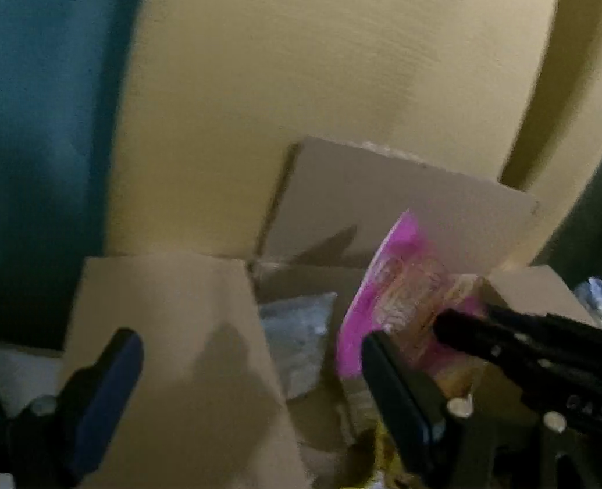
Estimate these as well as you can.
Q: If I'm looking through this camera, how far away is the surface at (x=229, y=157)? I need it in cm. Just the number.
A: 19.8
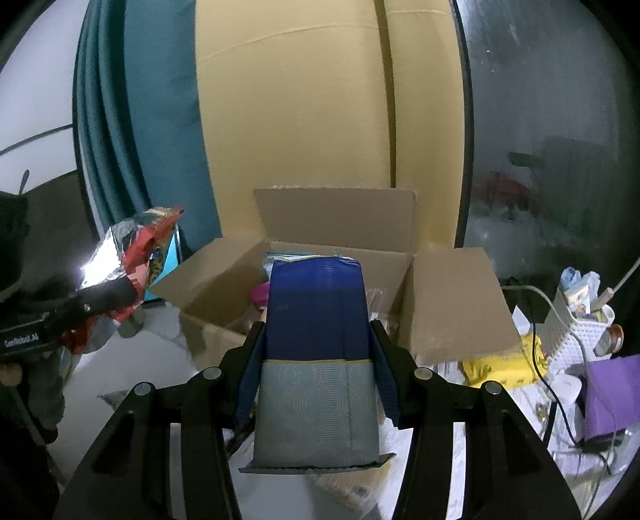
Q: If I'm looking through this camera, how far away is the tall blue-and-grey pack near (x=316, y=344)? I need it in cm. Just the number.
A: 10.2
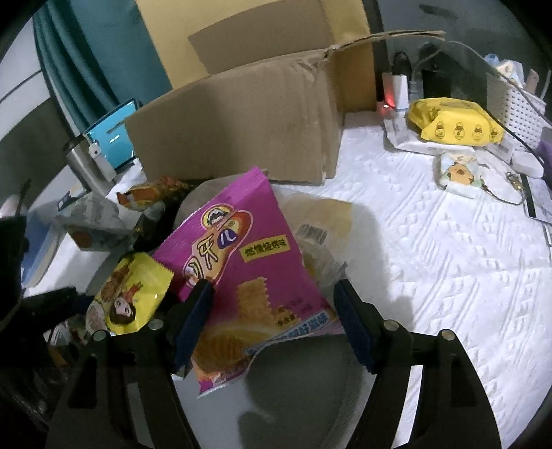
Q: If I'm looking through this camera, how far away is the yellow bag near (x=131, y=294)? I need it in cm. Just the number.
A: 10.9
